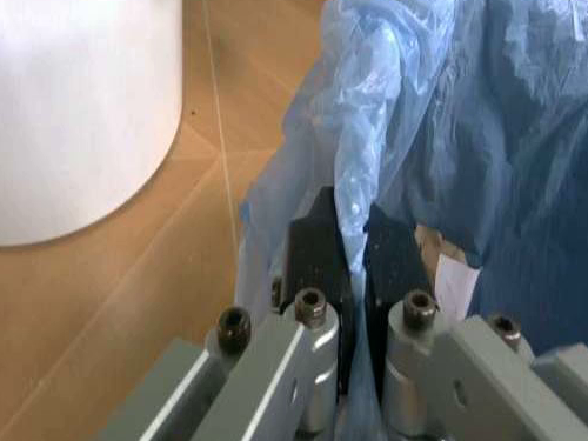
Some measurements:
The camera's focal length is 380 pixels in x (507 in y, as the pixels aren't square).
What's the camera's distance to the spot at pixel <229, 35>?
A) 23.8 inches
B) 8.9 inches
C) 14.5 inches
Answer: A
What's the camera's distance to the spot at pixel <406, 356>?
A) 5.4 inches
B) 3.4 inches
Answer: B
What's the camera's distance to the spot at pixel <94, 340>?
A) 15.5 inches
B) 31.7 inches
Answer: A
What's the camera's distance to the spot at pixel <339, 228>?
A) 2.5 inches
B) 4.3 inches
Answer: B
